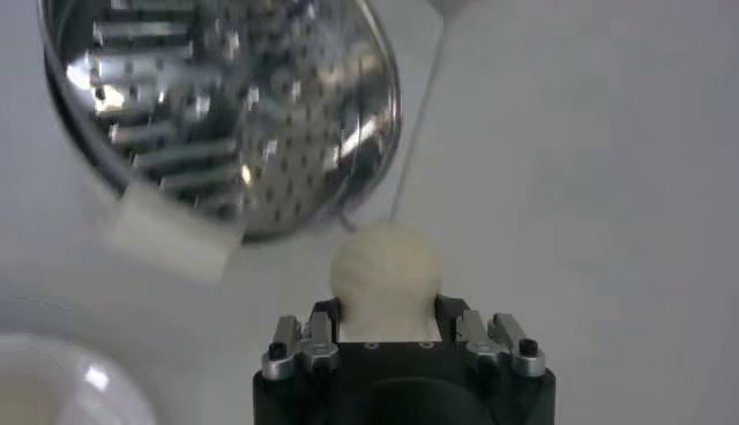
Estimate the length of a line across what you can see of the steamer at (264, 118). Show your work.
True span ≈ 28.4 cm
Edges: (67, 118), (400, 118)
Apparent span = 400 − 67 = 333 px
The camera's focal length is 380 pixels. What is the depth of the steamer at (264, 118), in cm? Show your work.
Depth = focal length × true span ÷ apparent span = 380 × 28.4 ÷ 333 = 32.4 cm
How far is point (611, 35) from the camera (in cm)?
48.2
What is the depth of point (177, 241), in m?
0.274
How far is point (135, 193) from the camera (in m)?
0.267
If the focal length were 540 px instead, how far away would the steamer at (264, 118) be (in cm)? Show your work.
Depth = focal length × true span ÷ apparent span = 540 × 28.4 ÷ 333 = 46.1 cm
